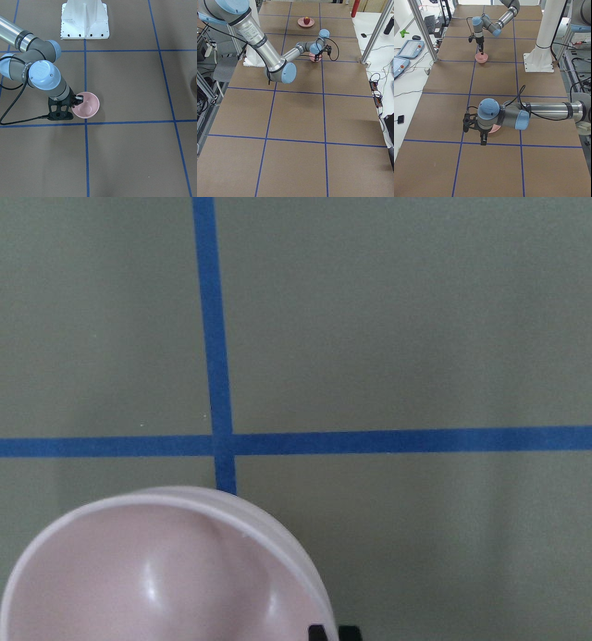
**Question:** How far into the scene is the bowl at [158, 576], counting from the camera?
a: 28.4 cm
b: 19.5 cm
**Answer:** b

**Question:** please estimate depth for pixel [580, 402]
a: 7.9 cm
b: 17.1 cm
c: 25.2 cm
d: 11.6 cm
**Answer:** b

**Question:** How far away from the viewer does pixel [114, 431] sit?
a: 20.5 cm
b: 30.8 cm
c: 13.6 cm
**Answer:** a

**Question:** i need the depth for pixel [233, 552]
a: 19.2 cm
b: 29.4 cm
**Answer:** a

